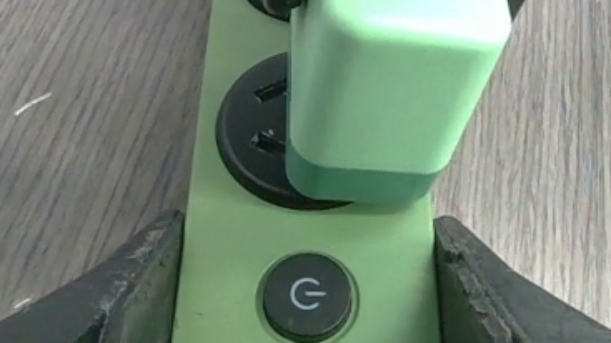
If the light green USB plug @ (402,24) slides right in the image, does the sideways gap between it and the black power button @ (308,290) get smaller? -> No
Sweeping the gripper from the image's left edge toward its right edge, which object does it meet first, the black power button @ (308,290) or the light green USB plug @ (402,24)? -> The black power button
